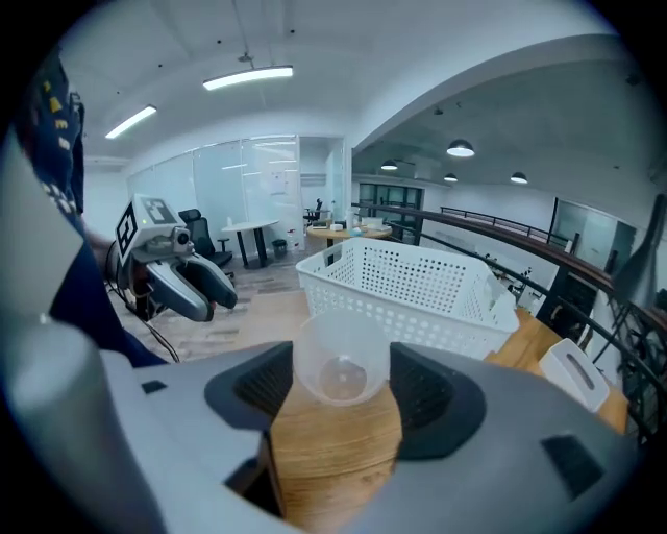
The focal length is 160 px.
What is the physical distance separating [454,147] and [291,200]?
126.33 inches

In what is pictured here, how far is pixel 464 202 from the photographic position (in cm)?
454.6

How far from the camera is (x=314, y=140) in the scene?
2.660m

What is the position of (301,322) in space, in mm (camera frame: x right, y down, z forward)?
(-115, 166, 432)

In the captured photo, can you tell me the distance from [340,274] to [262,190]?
3.060m

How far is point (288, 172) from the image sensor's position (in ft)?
8.707

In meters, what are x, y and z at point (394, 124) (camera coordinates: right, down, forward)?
(0.690, -1.842, 1.576)

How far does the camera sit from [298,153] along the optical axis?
8.424 feet

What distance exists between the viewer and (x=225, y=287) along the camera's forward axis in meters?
0.180

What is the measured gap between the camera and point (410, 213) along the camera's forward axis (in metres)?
1.544

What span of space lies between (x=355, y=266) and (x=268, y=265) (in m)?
2.530

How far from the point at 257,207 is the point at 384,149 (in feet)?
12.955

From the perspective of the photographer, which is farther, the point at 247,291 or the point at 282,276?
the point at 282,276

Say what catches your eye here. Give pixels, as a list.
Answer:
- clear cup (339,359)

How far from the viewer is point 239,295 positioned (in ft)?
5.872

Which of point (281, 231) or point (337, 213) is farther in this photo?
point (337, 213)

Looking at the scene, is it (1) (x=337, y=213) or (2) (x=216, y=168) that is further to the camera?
(1) (x=337, y=213)

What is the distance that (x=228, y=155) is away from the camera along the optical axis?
2.208 meters
